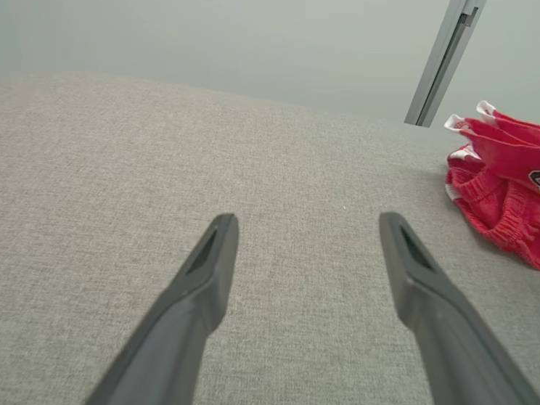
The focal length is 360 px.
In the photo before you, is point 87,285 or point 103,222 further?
point 103,222

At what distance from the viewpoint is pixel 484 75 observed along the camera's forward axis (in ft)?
2.325

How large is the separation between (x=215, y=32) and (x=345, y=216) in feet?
1.908

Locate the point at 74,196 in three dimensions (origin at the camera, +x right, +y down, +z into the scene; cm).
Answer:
(-13.2, -0.4, 25.7)

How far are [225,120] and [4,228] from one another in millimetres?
217

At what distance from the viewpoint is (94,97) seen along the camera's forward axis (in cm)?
39.6

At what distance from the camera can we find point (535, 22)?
63.2cm

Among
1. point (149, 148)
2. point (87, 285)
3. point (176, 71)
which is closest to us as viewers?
point (87, 285)

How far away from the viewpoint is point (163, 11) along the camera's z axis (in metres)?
0.694

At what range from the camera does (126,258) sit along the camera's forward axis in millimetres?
219

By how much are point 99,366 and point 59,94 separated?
1.050 ft

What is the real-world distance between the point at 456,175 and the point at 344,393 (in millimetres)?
206

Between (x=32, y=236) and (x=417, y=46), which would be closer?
(x=32, y=236)

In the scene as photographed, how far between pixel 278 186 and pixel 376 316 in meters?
0.129

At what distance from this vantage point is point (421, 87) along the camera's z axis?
0.734 meters

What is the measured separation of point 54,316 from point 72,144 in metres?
0.166

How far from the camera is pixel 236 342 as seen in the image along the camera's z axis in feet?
0.615

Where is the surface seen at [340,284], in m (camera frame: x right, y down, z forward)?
(0.043, 0.051, 0.220)

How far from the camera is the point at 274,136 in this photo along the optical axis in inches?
14.32

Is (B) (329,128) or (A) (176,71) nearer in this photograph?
(B) (329,128)

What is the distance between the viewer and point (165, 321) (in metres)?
0.072

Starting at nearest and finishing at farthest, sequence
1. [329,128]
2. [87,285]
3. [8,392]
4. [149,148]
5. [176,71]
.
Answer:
[8,392], [87,285], [149,148], [329,128], [176,71]

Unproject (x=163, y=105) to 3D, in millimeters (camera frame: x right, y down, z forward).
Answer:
(-114, -105, 398)
